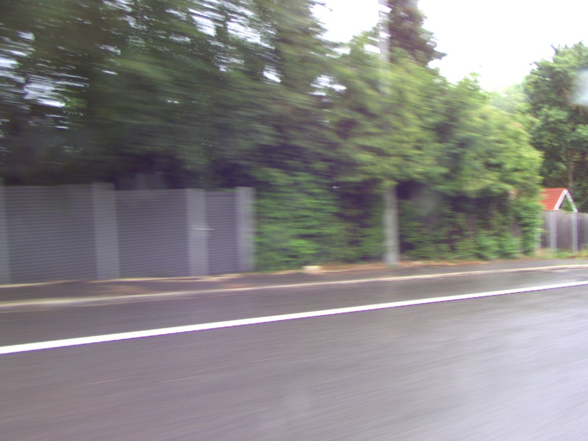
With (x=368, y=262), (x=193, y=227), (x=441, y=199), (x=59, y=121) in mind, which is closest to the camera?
(x=59, y=121)

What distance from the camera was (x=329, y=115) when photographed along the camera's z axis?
9893 mm

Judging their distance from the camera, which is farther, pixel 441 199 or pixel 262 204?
pixel 441 199

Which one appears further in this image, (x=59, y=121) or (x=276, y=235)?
(x=276, y=235)

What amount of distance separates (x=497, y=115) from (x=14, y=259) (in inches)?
536

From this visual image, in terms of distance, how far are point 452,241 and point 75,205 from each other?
1096cm

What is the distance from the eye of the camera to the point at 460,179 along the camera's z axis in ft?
41.5

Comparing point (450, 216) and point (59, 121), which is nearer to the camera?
point (59, 121)

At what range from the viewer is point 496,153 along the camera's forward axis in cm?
1331

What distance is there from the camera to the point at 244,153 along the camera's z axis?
32.6ft

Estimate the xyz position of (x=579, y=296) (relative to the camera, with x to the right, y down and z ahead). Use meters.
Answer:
(5.49, 1.41, 8.29)

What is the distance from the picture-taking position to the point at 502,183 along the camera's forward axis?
13.2m

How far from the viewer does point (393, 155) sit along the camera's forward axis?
10.3 meters

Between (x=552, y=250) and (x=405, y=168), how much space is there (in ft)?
31.9

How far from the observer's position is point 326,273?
9849 millimetres

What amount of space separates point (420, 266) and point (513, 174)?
16.3 ft

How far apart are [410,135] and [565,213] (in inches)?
433

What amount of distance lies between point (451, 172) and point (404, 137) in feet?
7.28

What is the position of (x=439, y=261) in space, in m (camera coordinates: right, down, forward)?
(4.13, 1.12, 12.24)

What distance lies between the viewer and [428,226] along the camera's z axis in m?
13.2

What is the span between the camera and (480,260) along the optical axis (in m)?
13.3

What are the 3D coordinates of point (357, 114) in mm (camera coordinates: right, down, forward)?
(1493, -2384, 10109)

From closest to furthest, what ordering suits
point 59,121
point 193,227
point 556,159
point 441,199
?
point 59,121, point 193,227, point 441,199, point 556,159
